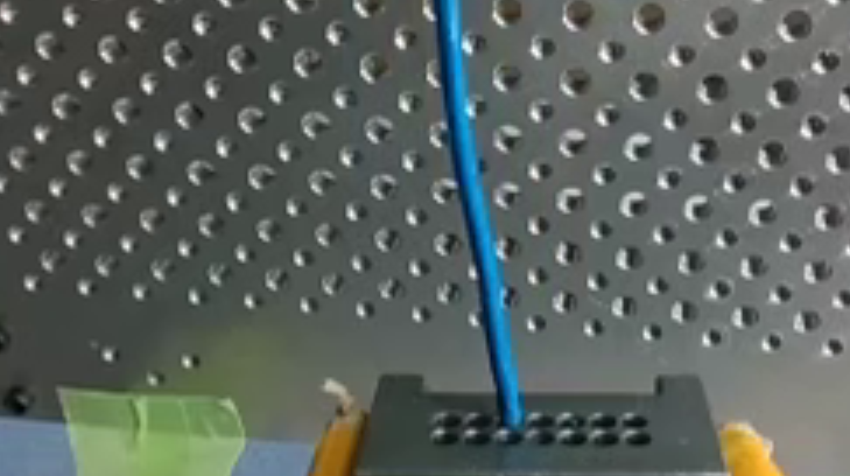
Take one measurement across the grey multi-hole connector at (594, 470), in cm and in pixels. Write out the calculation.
Physical size ≈ 4.2 cm
Endpoints: (358, 470), (725, 470)
Apparent size = 725 - 358 = 367 px
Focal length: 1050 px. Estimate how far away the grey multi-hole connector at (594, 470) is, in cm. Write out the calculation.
Distance = focal length · physical size / apparent size = 1050 · 4.2 / 367 = 12.0 cm
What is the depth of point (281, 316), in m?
0.368
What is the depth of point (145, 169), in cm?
34.3
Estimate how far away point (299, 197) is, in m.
0.339
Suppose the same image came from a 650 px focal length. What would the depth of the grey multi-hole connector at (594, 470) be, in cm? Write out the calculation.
Distance = focal length · physical size / apparent size = 650 · 4.2 / 367 = 7.4 cm
